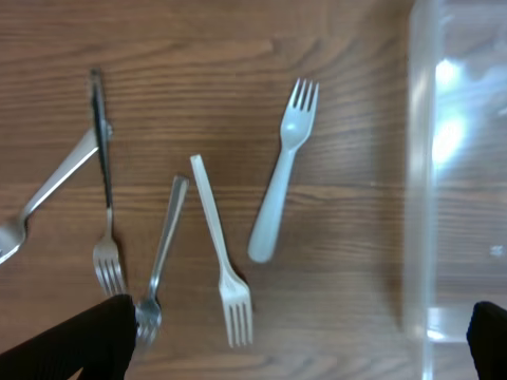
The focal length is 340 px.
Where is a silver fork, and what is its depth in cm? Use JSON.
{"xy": [149, 311], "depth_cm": 31.9}
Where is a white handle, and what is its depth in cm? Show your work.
Pixel: (266, 226)
Opposite edges: (258, 260), (285, 150)
Span in the image = sqrt((285 - 258)^2 + (260 - 150)^2) = 113 px
Real span: about 10.1 cm
Depth = focal length * real span / span in the image = 340 * 10.1 / 113 = 30.4 cm
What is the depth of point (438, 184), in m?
0.293
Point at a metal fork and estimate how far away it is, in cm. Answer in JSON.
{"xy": [1, 244], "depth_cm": 31.7}
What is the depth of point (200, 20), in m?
0.285
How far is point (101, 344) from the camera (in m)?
0.079
